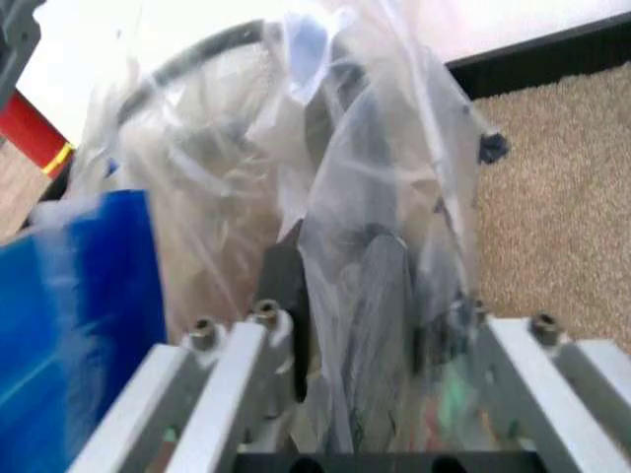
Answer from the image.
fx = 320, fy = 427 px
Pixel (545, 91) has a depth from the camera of 40.1 cm.
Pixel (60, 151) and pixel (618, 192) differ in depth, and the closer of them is pixel (618, 192).
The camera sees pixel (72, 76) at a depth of 63.9 cm.
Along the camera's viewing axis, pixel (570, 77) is 39.1 cm out.
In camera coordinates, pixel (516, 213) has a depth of 35.6 cm.
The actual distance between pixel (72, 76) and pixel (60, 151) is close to 25.2 cm.
